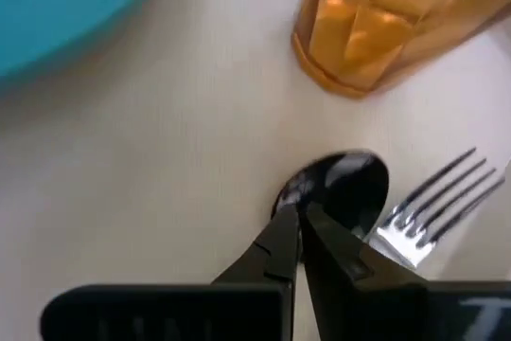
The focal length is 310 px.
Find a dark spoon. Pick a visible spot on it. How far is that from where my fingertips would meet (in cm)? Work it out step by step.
Where the fingertips would meet: pixel (308, 224), depth ~ 10.9 cm
Dark spoon: pixel (342, 181), depth ~ 12.7 cm
Ahead = object depth - fingertip depth = 12.7 - 10.9 = 1.8 cm
Right of the fingertips ~ 1.6 cm
Down from the fingertips ~ -1.5 cm
Total distance = sqrt(ahead**2 + right**2 + down**2) = sqrt(1.8**2 + 1.6**2 + (-1.5)**2) = 2.8 cm
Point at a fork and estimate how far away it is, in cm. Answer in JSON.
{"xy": [398, 237], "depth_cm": 13.9}
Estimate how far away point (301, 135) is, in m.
0.141
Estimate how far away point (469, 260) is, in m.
0.139
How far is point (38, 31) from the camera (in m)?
0.087
